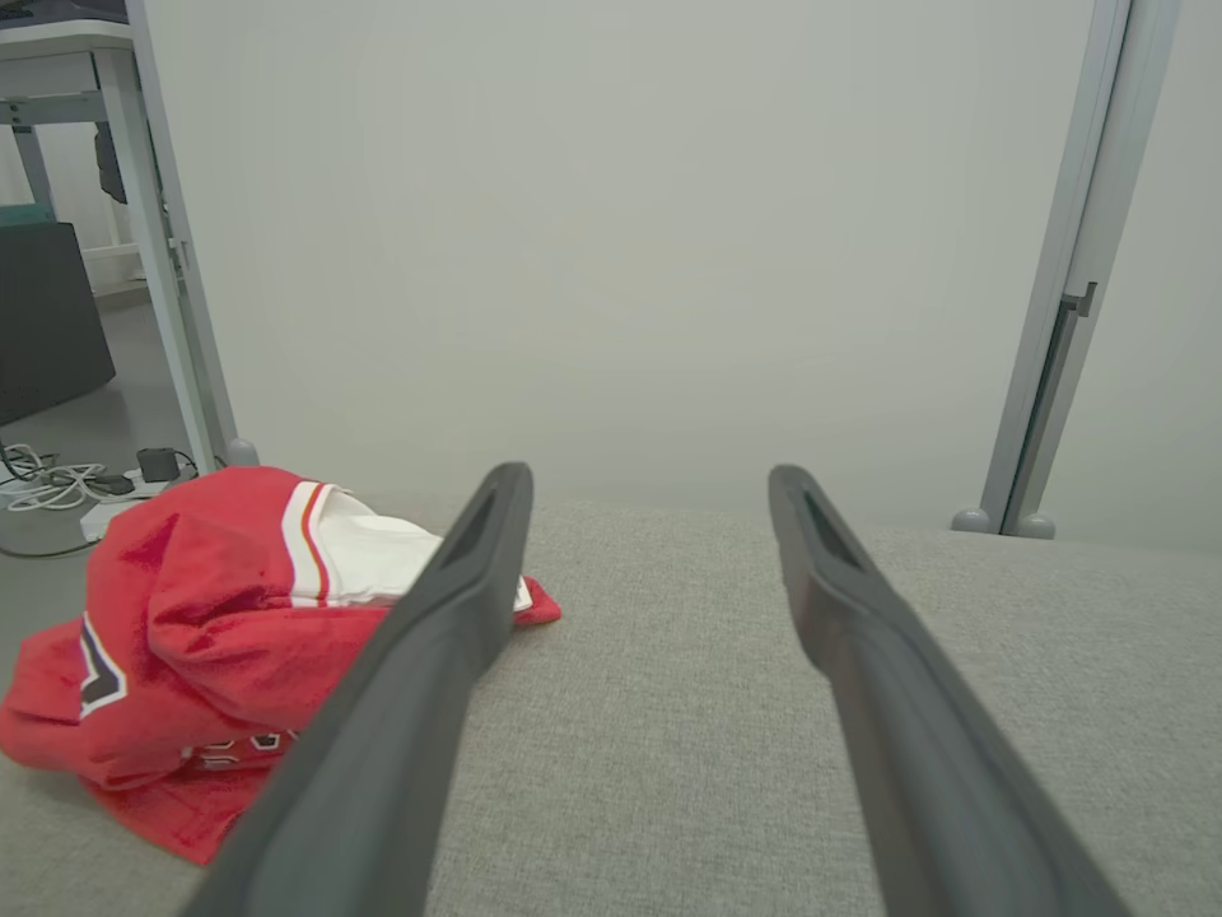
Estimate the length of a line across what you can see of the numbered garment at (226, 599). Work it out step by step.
Physical size ≈ 16.0 cm
Endpoints: (89, 788), (313, 482)
Apparent size = √((313 - 89)² + (788 - 482)²) = 379 px
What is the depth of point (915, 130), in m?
0.581
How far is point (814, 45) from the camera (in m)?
0.568
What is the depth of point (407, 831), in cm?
6.0
